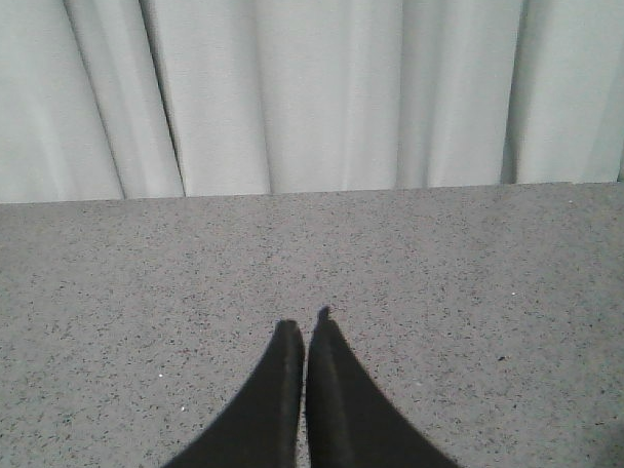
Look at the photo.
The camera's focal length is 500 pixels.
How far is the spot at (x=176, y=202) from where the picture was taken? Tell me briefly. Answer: About 60.0 centimeters from the camera.
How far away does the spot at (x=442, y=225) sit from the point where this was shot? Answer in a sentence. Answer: It's about 56.6 centimeters away.
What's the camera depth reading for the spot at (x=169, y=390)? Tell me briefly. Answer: Estimated at 39.0 centimeters.
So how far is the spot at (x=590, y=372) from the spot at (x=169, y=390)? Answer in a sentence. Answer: It comes to 32.6 centimeters.
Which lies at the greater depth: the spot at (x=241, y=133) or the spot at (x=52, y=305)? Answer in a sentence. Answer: I think the spot at (x=241, y=133).
